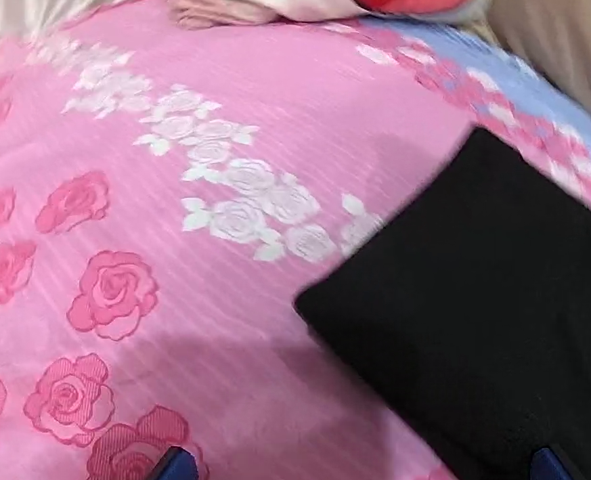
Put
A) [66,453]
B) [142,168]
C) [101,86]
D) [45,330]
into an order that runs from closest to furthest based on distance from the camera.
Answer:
[66,453] < [45,330] < [142,168] < [101,86]

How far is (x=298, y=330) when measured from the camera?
0.471 feet

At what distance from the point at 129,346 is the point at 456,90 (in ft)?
1.099

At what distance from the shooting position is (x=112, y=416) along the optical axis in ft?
0.365

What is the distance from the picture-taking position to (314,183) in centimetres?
20.3

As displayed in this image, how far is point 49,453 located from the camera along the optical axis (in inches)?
3.86

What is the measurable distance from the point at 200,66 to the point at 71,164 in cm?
12.9

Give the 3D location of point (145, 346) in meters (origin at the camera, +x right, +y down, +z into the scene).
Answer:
(-0.051, 0.033, 0.129)

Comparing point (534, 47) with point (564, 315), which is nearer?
point (564, 315)

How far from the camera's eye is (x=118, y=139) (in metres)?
0.206

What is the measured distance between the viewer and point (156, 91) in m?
0.247

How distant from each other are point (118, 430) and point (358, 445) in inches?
2.97

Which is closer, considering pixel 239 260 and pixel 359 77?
pixel 239 260

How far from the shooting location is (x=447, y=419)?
0.119 m

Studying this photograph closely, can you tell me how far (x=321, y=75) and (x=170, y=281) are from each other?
0.212m

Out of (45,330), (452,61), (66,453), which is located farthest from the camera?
(452,61)

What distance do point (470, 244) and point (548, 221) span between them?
50 mm

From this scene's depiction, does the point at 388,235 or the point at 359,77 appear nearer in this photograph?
the point at 388,235

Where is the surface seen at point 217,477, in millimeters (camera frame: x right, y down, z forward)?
(-25, 66, 104)

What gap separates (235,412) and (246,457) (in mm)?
15

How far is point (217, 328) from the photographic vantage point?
0.139 meters

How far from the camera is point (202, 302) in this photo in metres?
0.145

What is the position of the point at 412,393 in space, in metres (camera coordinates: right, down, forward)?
(0.038, 0.049, 0.125)
